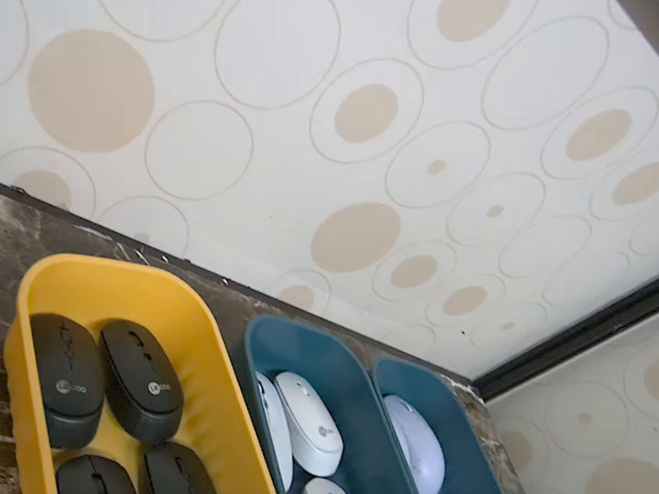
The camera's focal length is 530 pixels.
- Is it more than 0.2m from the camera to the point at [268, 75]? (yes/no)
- yes
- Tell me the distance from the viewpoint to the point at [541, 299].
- roughly 0.828m
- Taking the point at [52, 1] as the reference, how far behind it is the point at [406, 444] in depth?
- roughly 0.220m
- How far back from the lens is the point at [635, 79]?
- roughly 0.590m
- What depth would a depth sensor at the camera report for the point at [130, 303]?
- roughly 0.398m
